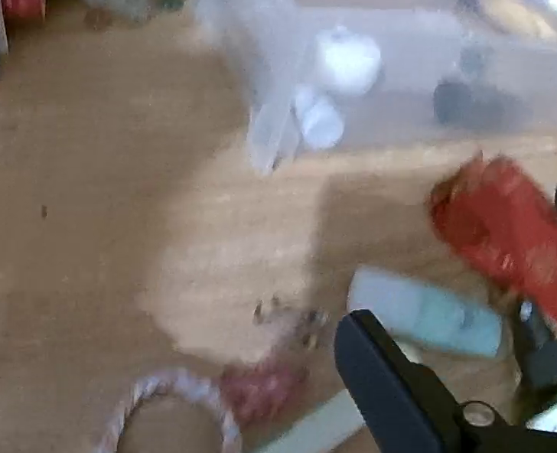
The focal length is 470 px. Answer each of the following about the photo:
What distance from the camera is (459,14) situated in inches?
15.19

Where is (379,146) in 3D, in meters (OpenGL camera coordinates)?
(0.056, 0.042, -0.251)

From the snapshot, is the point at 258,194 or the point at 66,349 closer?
the point at 66,349

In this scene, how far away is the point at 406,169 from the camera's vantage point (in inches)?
9.71

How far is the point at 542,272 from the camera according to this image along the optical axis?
0.621ft

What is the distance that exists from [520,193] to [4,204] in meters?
0.243

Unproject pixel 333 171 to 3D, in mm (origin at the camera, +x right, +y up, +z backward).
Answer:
(28, 27, -233)

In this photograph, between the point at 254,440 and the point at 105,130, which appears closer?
the point at 254,440

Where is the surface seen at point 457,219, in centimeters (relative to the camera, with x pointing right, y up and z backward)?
(8.5, 0.2, -21.0)

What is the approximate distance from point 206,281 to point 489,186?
5.50 inches

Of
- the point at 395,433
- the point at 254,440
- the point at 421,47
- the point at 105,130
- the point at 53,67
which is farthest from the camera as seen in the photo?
the point at 53,67

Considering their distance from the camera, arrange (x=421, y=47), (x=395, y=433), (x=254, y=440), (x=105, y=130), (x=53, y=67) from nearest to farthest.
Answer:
(x=395, y=433) → (x=254, y=440) → (x=421, y=47) → (x=105, y=130) → (x=53, y=67)

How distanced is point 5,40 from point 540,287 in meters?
0.314

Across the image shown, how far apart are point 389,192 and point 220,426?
0.140 metres

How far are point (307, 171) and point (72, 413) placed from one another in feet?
0.495

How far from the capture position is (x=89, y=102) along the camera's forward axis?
8.86 inches

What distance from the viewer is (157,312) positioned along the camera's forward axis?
0.553ft

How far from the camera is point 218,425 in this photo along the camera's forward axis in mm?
149

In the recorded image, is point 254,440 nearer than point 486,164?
Yes

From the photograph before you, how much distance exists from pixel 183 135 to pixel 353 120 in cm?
8.4

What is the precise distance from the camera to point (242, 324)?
0.174m

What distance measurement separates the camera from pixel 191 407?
0.494ft

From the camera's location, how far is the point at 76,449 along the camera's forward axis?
13.2 cm
